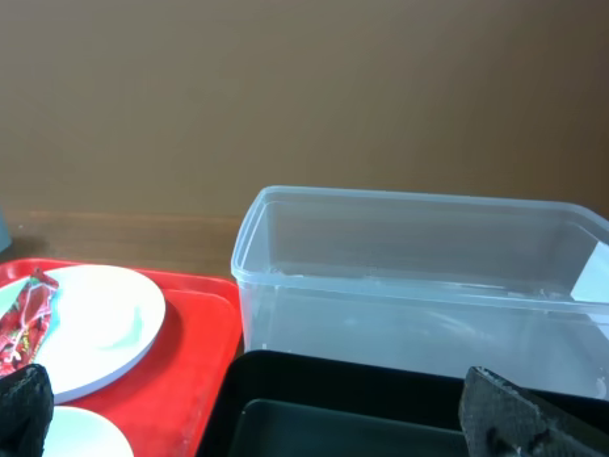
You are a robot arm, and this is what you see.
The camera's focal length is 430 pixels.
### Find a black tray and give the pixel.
(365, 415)

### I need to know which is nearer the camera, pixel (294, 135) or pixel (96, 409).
pixel (96, 409)

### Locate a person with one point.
No person visible

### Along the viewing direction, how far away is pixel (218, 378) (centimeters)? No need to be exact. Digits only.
33

